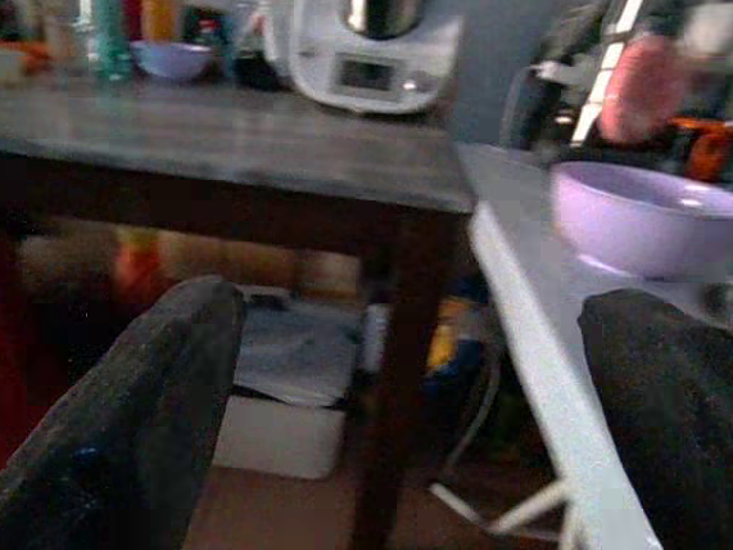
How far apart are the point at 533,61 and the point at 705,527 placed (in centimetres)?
108.7

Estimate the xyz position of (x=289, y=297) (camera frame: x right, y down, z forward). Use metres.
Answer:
(-0.168, 0.049, 1.143)

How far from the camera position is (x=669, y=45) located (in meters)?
0.756

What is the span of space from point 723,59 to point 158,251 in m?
1.141

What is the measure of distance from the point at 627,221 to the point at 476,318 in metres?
0.602

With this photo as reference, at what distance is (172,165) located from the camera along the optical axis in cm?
55.5

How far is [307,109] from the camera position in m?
0.899

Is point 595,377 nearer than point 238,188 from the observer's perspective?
Yes

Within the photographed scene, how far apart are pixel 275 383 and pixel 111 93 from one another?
0.568m

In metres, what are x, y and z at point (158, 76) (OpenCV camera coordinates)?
(-0.405, -0.387, 1.013)

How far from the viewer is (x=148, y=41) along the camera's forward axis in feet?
3.505

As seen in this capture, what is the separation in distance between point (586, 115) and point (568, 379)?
0.690 m

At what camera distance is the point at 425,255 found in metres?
0.602

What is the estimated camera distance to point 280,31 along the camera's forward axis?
1082 millimetres

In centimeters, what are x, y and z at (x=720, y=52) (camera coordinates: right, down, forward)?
(58.2, -36.6, 87.4)

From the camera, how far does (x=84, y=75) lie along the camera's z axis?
88.3 centimetres

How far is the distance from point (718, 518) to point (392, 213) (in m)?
0.519

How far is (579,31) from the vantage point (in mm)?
927

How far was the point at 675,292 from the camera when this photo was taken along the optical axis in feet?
1.236

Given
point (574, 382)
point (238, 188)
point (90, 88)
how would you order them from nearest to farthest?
point (574, 382)
point (238, 188)
point (90, 88)

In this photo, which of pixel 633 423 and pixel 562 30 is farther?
pixel 562 30

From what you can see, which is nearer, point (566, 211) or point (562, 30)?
point (566, 211)

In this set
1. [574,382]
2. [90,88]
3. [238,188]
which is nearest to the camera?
[574,382]
